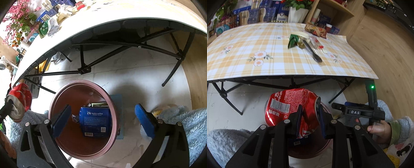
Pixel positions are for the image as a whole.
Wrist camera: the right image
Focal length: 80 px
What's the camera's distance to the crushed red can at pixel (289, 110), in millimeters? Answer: Close to 136 millimeters.
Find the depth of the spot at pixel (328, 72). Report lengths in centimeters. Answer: That's 23.0 centimeters.
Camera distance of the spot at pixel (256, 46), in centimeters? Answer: Depth: 19.7 centimeters.
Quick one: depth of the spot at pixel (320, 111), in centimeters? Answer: About 10.4 centimeters.
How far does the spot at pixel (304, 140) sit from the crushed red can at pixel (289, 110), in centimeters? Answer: My estimate is 28.8 centimeters.
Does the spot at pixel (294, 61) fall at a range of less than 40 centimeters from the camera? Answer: Yes.
